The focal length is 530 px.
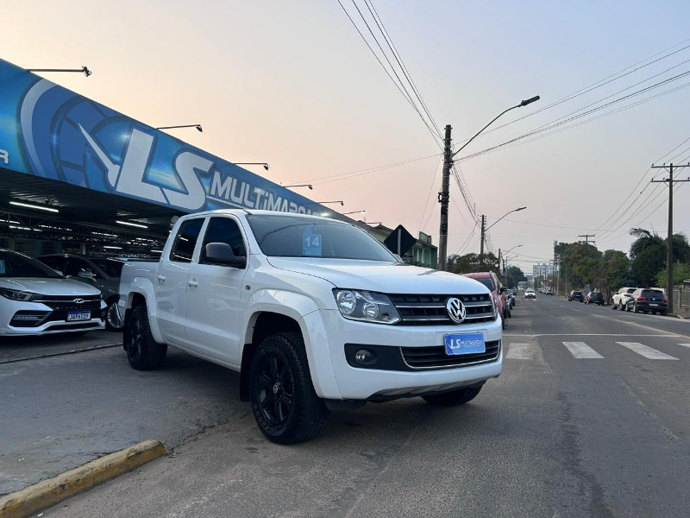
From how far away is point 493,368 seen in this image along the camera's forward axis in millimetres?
4539

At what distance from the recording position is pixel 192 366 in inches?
288

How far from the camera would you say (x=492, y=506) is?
3238 mm

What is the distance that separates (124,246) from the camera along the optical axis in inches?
1038

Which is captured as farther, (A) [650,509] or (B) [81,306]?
(B) [81,306]

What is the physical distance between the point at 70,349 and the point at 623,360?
9.39 metres

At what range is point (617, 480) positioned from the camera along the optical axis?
3664 mm

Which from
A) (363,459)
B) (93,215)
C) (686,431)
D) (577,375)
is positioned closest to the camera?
(363,459)

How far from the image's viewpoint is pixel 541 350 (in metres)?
11.1

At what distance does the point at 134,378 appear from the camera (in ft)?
21.0

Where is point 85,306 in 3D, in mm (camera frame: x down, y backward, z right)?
(796, -8930, -4387)

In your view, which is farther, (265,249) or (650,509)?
(265,249)

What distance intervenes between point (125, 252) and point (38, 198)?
1722 cm

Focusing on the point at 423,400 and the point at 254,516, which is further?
the point at 423,400

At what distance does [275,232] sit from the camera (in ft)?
17.1

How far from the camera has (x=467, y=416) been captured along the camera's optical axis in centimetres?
518

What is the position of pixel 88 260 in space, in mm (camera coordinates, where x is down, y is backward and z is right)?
(29, -11906, -5791)

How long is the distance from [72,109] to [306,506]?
30.4ft

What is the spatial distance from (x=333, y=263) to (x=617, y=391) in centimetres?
437

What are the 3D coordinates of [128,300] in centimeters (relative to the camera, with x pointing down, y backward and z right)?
(57, -717, -294)

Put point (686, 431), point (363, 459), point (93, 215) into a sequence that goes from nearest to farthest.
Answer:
point (363, 459)
point (686, 431)
point (93, 215)

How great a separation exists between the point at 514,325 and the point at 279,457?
16154 millimetres

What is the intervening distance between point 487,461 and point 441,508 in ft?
3.10
